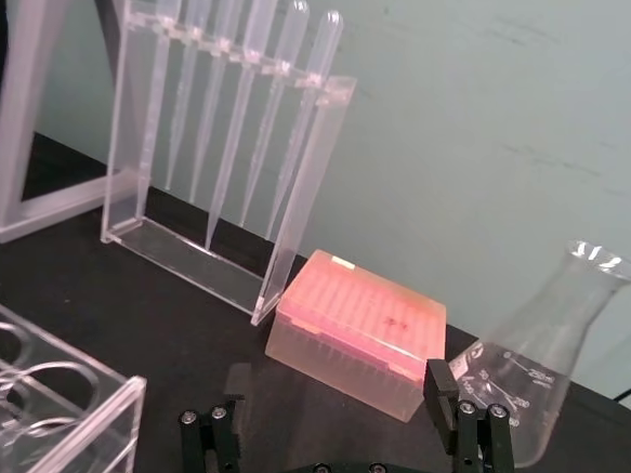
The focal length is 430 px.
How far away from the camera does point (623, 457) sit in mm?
324

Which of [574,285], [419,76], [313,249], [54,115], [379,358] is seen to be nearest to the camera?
[574,285]

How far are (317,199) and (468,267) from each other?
0.896 feet

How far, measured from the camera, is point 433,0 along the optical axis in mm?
551

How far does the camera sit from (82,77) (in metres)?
0.797

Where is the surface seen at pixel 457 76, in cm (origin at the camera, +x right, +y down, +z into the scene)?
(19.1, -21.6, 57.7)

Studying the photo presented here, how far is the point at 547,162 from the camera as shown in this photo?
583 millimetres

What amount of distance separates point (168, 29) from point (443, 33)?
1.322 ft

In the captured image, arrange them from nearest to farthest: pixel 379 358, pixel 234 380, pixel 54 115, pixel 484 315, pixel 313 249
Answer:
pixel 234 380, pixel 379 358, pixel 484 315, pixel 313 249, pixel 54 115

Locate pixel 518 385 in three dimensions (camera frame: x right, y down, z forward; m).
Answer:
(0.120, 0.088, 0.251)

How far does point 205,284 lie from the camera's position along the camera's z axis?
1.146 ft

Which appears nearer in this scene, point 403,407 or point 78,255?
point 403,407

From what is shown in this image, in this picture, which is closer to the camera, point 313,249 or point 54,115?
point 313,249

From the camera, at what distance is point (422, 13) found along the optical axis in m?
0.561

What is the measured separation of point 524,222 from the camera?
62.5cm

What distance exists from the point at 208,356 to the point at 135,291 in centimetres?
8.1

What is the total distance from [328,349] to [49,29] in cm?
28.6

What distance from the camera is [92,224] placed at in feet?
1.219

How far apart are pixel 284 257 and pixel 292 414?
0.111 meters

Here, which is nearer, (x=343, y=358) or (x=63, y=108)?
(x=343, y=358)

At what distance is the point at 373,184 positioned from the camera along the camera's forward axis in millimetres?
689

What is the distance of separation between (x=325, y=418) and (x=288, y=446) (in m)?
0.033

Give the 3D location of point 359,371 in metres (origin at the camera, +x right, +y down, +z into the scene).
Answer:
(0.029, 0.090, 0.283)
